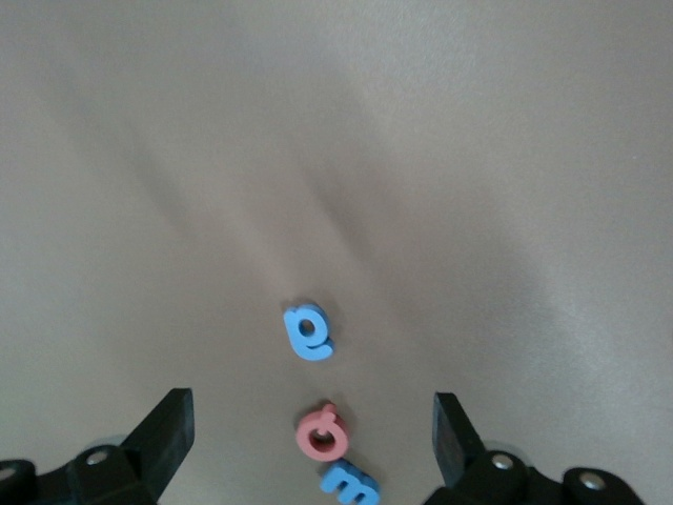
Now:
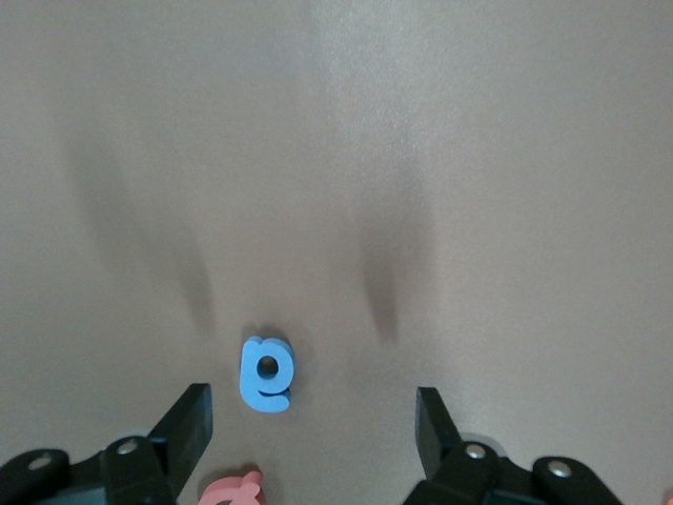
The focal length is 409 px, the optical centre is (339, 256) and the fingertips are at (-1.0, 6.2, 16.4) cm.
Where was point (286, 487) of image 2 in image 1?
[355, 410]
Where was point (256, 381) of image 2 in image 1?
[301, 339]
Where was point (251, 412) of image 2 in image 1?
[307, 362]
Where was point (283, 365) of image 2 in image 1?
[318, 324]
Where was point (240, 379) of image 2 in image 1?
[289, 341]
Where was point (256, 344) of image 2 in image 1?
[291, 313]
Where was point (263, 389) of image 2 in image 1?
[309, 344]
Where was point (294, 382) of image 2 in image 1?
[331, 332]
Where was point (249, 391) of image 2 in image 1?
[299, 348]
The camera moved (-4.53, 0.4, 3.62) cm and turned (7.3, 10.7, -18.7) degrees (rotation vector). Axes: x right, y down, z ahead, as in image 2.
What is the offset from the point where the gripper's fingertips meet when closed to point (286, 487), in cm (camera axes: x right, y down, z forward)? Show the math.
Same point in image 1: (355, 410)
Lens distortion: small
With the camera's turn undone = (355, 410) rotated by (-7.3, -10.7, 18.7) degrees = (214, 460)
Shift in x = 214 - 286 = -72 px
Pixels from centre = 214 - 339 = -125 px
Depth = (focal length * move right - pixels from centre * move ahead) / shift = (409 * (-4.53) - (-125) * 3.62) / (-72) = (-1852.77 - (-452.5)) / (-72) = -1400.27 / (-72) = 19.4 cm
Right of the camera: about -2.6 cm
Down from the camera: about 11.1 cm
From the fingertips = (right, down, depth) - fingertips = (-2.6, 11.1, 19.4) - (-1.0, 6.2, 16.4) = (-1.6, 4.9, 3.0) cm
Would the fingertips close on that exact spot? no
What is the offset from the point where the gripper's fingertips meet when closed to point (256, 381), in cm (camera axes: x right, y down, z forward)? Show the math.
Same point in image 1: (301, 339)
Lens distortion: small
With the camera's turn undone = (301, 339) rotated by (-7.3, -10.7, 18.7) degrees = (184, 368)
Shift in x = 184 - 256 = -72 px
Pixels from centre = 184 - 339 = -155 px
Depth = (focal length * move right - pixels from centre * move ahead) / shift = (409 * (-4.53) - (-155) * 3.62) / (-72) = (-1852.77 - (-561.1)) / (-72) = -1291.67 / (-72) = 17.9 cm
Right of the camera = (x - centre x) * depth / focal length = (256 - 339) * 17.9 / 409 = -3.6 cm
Down from the camera = (y - centre y) * depth / focal length = (381 - 256) * 17.9 / 409 = 5.5 cm
From the fingertips = (right, down, depth) - fingertips = (-3.6, 5.5, 17.9) - (-1.0, 6.2, 16.4) = (-2.6, -0.7, 1.5) cm
Would the fingertips close on that exact spot? no
